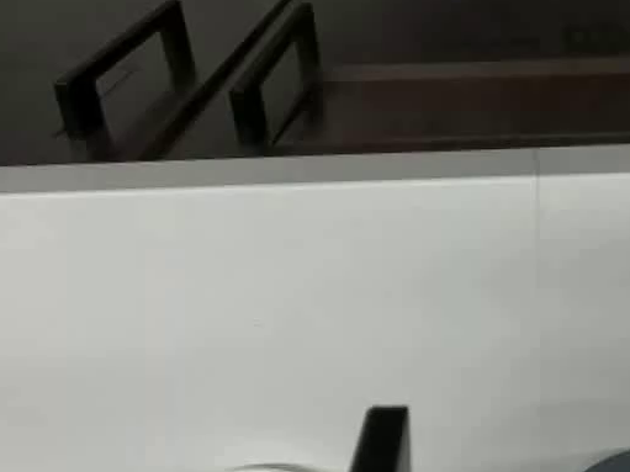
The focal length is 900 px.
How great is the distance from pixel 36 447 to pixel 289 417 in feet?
0.520

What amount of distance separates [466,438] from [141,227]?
0.708 feet

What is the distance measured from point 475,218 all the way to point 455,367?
0.093 m

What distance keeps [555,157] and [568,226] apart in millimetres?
36

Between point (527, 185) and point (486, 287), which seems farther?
point (486, 287)

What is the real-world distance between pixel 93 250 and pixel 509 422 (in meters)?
0.246

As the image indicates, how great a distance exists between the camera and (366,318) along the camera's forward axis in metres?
0.495

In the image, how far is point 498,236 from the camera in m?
0.460

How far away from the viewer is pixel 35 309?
53.0 cm

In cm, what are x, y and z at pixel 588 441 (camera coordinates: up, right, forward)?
(-12.1, 16.0, 50.7)

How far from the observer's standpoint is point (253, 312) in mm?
506

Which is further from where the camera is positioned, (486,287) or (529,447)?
(529,447)

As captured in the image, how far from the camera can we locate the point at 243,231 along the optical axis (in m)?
0.485

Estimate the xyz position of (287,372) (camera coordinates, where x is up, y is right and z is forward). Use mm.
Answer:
(-78, -15, 520)

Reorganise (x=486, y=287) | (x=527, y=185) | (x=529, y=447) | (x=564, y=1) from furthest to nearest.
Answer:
(x=564, y=1), (x=529, y=447), (x=486, y=287), (x=527, y=185)

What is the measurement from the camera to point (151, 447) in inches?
22.20

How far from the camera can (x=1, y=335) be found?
0.542 meters

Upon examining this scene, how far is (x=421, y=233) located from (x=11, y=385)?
0.852 ft

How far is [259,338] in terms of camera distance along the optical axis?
513 mm

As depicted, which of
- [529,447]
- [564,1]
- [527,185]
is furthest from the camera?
[564,1]

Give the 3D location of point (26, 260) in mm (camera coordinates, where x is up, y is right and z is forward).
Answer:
(-15, -149, 516)

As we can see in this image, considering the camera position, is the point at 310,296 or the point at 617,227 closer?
the point at 617,227

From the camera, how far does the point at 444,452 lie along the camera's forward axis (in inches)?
20.83
